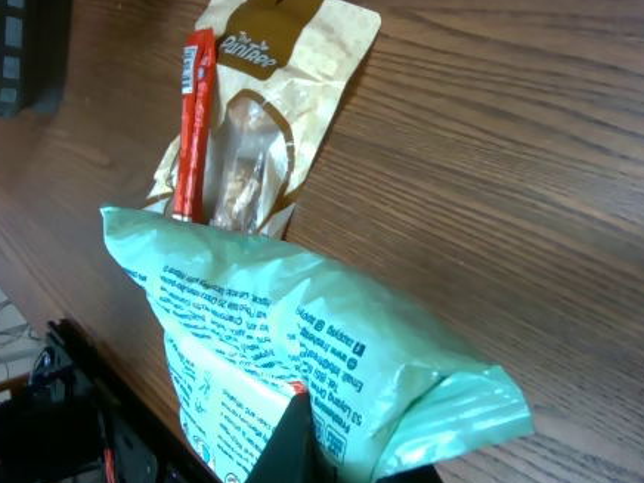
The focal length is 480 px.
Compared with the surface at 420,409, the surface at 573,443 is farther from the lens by 5.4 inches.
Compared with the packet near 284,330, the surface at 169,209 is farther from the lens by 11.0 inches.
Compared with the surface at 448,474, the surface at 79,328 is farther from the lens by 11.7 inches.
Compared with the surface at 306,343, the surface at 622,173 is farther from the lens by 4.3 inches.
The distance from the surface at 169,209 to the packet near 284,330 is 11.9 inches.
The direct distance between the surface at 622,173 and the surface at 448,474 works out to 6.9 inches.
